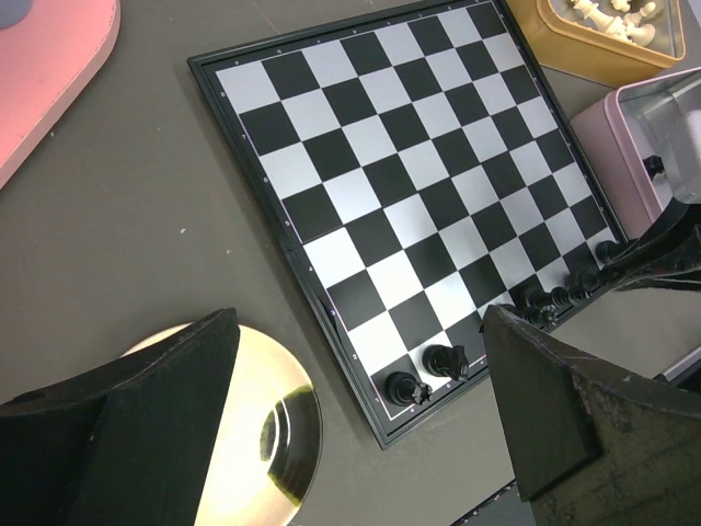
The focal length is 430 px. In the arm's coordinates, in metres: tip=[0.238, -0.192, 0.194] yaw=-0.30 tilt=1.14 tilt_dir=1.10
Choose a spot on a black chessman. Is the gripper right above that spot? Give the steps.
Black chessman: at (405, 391)
Spot straight below the gripper: (283, 343)
Error right in the image ~ 0.084 m
Error up in the image ~ -0.033 m
Image right, in the arm's axes = (cos(yaw), sin(yaw)) = (cos(-0.30), sin(-0.30)) = (0.955, -0.296)
Image up, in the arm's axes = (-sin(yaw), cos(yaw)) = (0.296, 0.955)
Move = error right * image right + error up * image up = 0.084 * (0.955, -0.296) + (-0.033) * (0.296, 0.955) = (0.070, -0.056) m
Target = tip + move = (0.238, -0.192) + (0.070, -0.056) = (0.308, -0.248) m
Length of the move = sqrt(0.070**2 + (-0.056)**2) = 0.090 m
Lined up (within 0.02 m)? 0.090 >= 0.02, so no
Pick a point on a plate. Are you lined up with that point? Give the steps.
Plate: at (266, 454)
Spot straight below the gripper: (283, 343)
Error right in the image ~ -0.006 m
Error up in the image ~ -0.074 m
Image right, in the arm's axes = (cos(yaw), sin(yaw)) = (cos(-0.30), sin(-0.30)) = (0.955, -0.296)
Image up, in the arm's axes = (-sin(yaw), cos(yaw)) = (0.296, 0.955)
Move = error right * image right + error up * image up = -0.006 * (0.955, -0.296) + (-0.074) * (0.296, 0.955) = (-0.028, -0.069) m
Target = tip + move = (0.238, -0.192) + (-0.028, -0.069) = (0.210, -0.261) m
Length of the move = sqrt((-0.028)**2 + (-0.069)**2) = 0.074 m
Lined up (within 0.02 m)? 0.074 >= 0.02, so no
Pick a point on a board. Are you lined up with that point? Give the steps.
Board: at (408, 152)
Spot straight below the gripper: (283, 343)
Error right in the image ~ 0.095 m
Error up in the image ~ 0.156 m
Image right, in the arm's axes = (cos(yaw), sin(yaw)) = (cos(-0.30), sin(-0.30)) = (0.955, -0.296)
Image up, in the arm's axes = (-sin(yaw), cos(yaw)) = (0.296, 0.955)
Move = error right * image right + error up * image up = 0.095 * (0.955, -0.296) + 0.156 * (0.296, 0.955) = (0.137, 0.121) m
Target = tip + move = (0.238, -0.192) + (0.137, 0.121) = (0.375, -0.071) m
Length of the move = sqrt(0.137**2 + 0.121**2) = 0.183 m
Lined up (within 0.02 m)? 0.183 >= 0.02, so no
